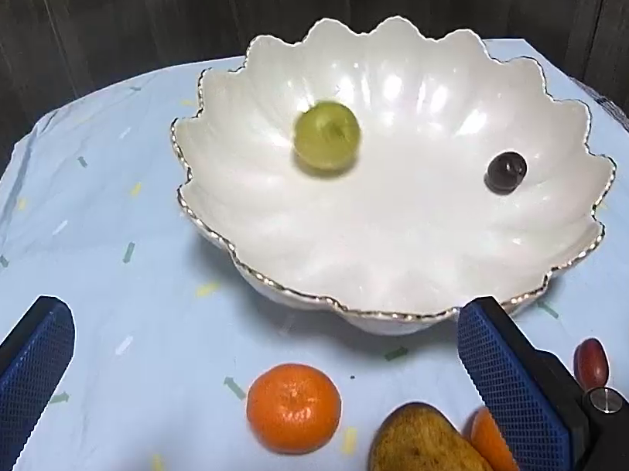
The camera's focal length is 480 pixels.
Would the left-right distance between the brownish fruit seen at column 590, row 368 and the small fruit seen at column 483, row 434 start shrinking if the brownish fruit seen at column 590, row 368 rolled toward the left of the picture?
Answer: Yes.
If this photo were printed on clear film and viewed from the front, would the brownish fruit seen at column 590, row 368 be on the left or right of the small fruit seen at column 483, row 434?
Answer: Right.
